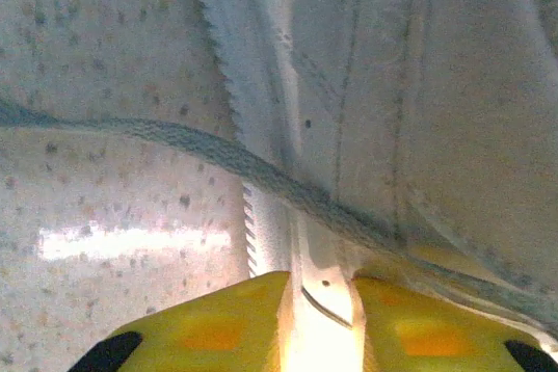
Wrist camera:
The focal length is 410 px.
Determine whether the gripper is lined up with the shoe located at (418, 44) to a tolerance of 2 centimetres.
no
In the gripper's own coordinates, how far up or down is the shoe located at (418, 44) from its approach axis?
Go 52 millimetres up.
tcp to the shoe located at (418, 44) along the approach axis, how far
That'd be 23 millimetres.
